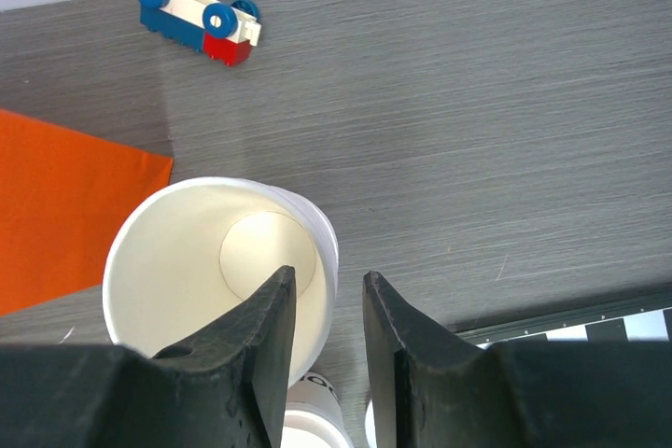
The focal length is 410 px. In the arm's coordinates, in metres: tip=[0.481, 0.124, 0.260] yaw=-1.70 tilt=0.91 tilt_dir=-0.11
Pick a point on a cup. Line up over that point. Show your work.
Cup: at (217, 229)
Where the gripper would land: (328, 277)
Offset right in the image ≈ -0.060 m
Offset up in the image ≈ 0.021 m
Image right, in the arm's axes = (cos(yaw), sin(yaw)) = (cos(-1.70), sin(-1.70)) = (-0.129, -0.992)
Image up, in the arm's axes = (-sin(yaw), cos(yaw)) = (0.992, -0.129)
Move = offset right × image right + offset up × image up = -0.060 × (-0.129, -0.992) + 0.021 × (0.992, -0.129) = (0.029, 0.057) m
New position = tip + move = (0.481, 0.124) + (0.029, 0.057) = (0.510, 0.181) m
Distance to move = √(0.029² + 0.057²) = 0.064 m
Lined up to begin with (within 0.02 m)? 0.064 ≥ 0.02, so no
